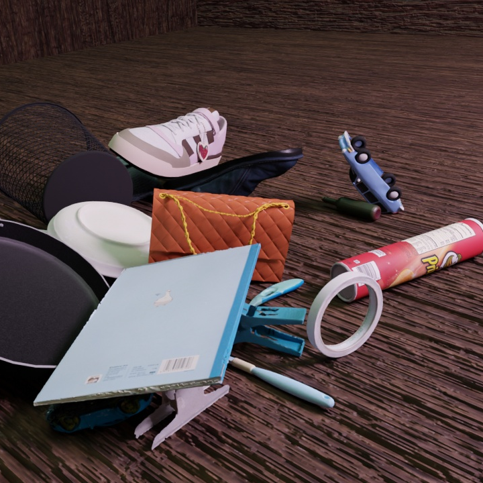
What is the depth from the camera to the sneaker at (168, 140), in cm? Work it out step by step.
Opposite edges: (113, 151), (225, 119)
Physical span across the line of sight: about 20.7 cm
Apparent span = sqrt((225 - 113)^2 + (151 - 119)^2) = 116 px
Focal length: about 620 px
Distance = focal length * physical span / apparent span = 620 * 20.7 / 116 = 110.6 cm
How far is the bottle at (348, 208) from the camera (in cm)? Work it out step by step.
Opposite edges: (323, 197), (380, 215)
Physical span across the line of sight: about 9.5 cm
Apparent span = sqrt((380 - 323)^2 + (215 - 197)^2) = 60 px
Distance = focal length * physical span / apparent span = 620 * 9.5 / 60 = 98.2 cm
